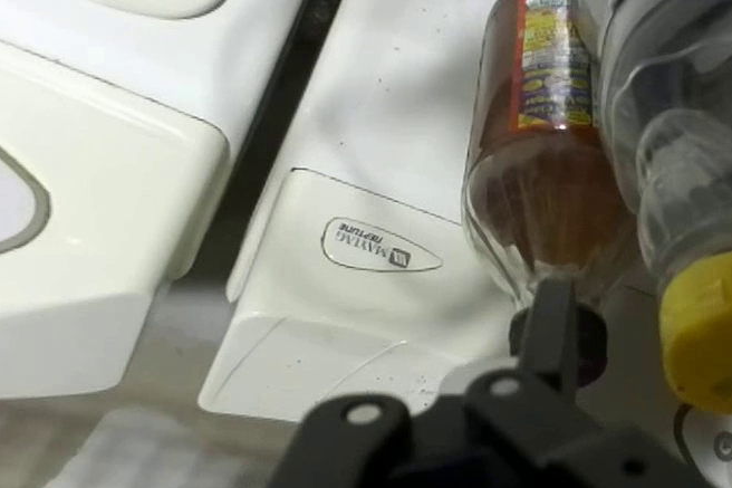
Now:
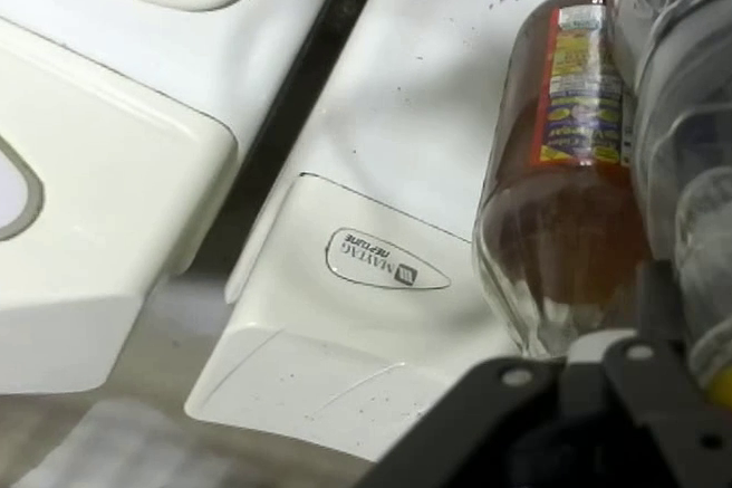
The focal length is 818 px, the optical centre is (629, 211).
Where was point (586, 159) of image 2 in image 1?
[560, 123]
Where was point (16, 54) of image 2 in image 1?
[11, 72]
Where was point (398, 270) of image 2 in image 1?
[393, 254]
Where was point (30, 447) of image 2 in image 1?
[47, 459]
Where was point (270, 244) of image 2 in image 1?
[268, 237]
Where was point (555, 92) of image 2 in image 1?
[527, 65]
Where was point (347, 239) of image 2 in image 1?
[341, 228]
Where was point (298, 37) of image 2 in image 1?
[280, 37]
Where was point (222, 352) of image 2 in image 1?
[230, 344]
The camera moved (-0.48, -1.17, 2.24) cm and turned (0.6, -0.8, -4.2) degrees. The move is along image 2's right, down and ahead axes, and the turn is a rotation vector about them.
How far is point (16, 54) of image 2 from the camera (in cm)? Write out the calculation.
In image 1: (11, 72)
Lens distortion: small
Without the rotation = (11, 72) rotated by (-0.6, 0.8, 4.2) degrees = (41, 38)
Parallax in x = 41 - 16 = 25 px
Pixels from centre = 41 - 629 = -588 px
Depth = (focal length · move right - pixels from centre · move ahead) / parallax = (818 · (-0.48) - (-588) · 2.24) / 25 = (-392.64 - (-1317.12)) / 25 = 924.48 / 25 = 37.0 cm
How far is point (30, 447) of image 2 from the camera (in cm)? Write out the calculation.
In image 1: (47, 459)
Lens distortion: small
Without the rotation = (47, 459) rotated by (-0.6, 0.8, 4.2) degrees = (46, 423)
Parallax in y = 423 - 447 = -24 px
Pixels from centre = 423 - 211 = 212 px
Depth = (focal length · move down - pixels from centre · move ahead) / parallax = (818 · (-1.17) - 212 · 2.24) / (-24) = (-957.06 - 474.88) / (-24) = -1431.94 / (-24) = 59.7 cm
